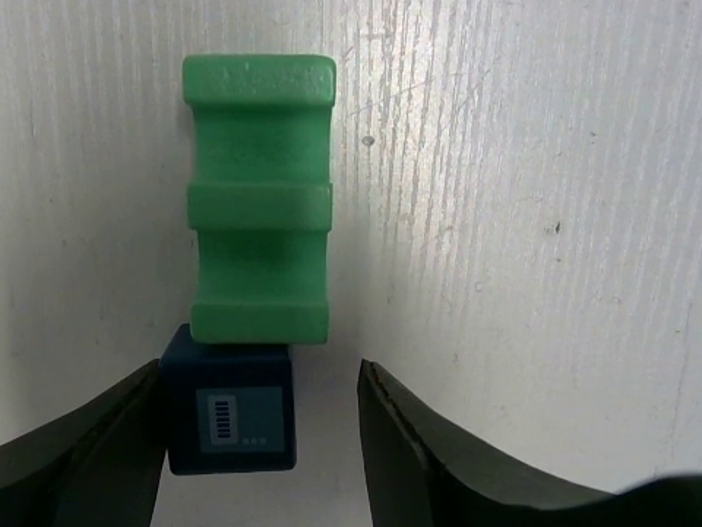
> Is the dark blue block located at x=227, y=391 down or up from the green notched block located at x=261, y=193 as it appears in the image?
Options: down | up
down
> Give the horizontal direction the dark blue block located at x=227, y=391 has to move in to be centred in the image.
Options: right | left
right
